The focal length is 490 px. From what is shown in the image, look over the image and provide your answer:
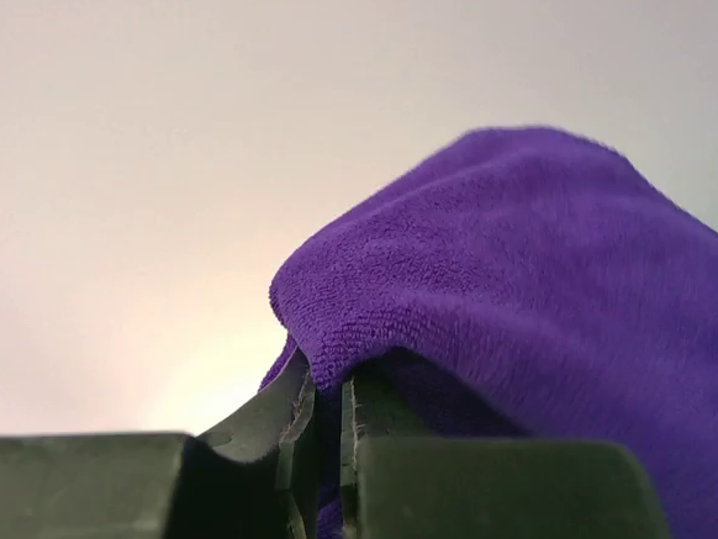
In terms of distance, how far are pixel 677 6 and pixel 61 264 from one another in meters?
0.572

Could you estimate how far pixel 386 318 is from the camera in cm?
9.6

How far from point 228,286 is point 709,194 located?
44.3 centimetres

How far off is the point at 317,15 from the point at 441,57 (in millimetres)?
82

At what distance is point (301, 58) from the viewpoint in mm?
326

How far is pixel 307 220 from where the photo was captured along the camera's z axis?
43.7cm

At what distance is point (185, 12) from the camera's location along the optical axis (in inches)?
12.16

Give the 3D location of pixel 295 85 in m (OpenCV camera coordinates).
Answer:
(-0.044, -0.128, 0.341)

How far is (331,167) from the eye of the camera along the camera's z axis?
391 mm

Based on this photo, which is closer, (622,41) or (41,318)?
(622,41)

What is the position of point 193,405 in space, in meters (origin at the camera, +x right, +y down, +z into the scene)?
(-0.257, 0.210, 0.745)

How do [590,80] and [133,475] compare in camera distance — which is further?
[590,80]

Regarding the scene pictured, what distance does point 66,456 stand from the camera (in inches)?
1.28

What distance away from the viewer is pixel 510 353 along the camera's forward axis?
99 millimetres

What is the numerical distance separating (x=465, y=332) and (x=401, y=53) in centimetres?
26.8

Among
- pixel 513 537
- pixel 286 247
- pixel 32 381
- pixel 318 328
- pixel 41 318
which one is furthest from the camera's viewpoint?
pixel 32 381

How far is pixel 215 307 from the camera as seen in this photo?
1.807 ft
